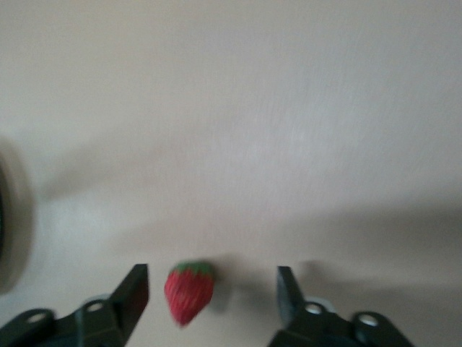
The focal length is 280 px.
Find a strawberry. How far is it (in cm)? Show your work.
Position in the image: (188, 289)
Opposite edges: (169, 307), (211, 265)
Size in pixels = √((211 - 169)² + (307 - 265)²) = 59 px
True size ≈ 3.8 cm
Distance from the camera = focal length × true size / size in pixels = 280 × 3.8 / 59 = 18.0 cm
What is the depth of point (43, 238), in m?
0.290
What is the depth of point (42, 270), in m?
0.291
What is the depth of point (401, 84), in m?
0.152
